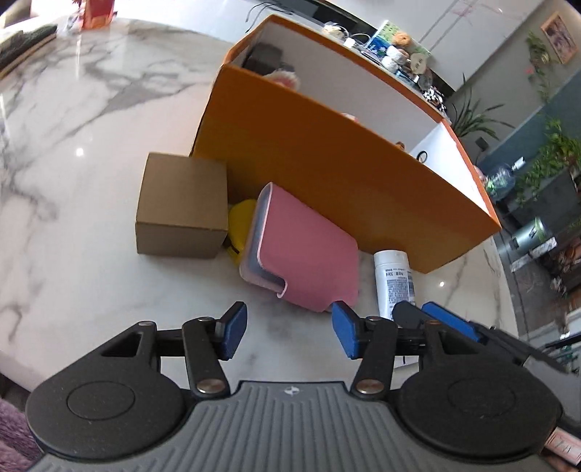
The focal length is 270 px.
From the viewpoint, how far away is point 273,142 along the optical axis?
0.516ft

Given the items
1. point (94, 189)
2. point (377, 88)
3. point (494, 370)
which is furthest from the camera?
point (377, 88)

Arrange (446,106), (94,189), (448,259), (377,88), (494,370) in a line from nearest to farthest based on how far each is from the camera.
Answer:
(494,370), (94,189), (448,259), (377,88), (446,106)

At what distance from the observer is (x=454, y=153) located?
0.309 metres

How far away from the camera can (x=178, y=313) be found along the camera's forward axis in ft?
0.529

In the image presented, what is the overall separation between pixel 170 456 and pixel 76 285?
0.151 metres

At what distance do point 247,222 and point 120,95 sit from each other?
0.219m

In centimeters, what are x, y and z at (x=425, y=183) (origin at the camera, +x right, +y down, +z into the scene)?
(9.8, -4.4, 17.7)

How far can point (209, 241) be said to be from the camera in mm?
161

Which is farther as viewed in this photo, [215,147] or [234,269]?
[234,269]

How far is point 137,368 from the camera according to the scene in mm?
61

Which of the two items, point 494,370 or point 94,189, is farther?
point 94,189

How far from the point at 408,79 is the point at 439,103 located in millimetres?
286

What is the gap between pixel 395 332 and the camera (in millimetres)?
88

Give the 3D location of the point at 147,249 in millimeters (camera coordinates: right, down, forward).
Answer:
(-94, 4, 160)

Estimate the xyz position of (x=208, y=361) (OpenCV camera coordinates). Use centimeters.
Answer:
(-2.4, 3.5, 7.2)

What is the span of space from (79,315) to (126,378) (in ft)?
0.373

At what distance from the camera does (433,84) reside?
154.8 centimetres

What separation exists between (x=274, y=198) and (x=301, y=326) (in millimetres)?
97

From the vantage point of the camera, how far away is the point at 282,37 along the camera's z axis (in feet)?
0.818

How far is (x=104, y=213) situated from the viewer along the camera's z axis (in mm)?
164

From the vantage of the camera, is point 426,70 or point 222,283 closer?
point 222,283

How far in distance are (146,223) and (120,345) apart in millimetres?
77
